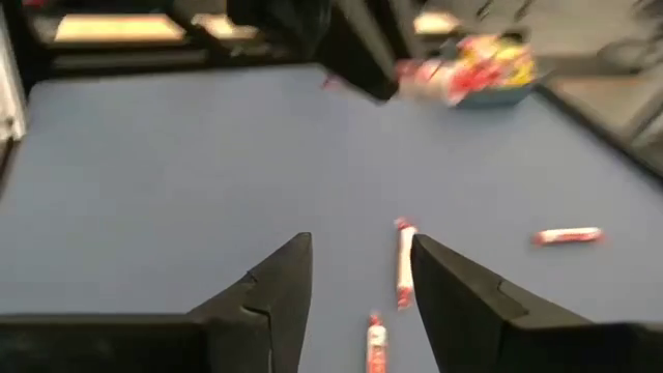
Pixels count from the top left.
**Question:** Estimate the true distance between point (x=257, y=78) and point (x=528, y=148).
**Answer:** 391 millimeters

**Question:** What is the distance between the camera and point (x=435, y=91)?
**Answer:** 110 millimeters

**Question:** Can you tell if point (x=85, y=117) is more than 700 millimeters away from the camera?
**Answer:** no

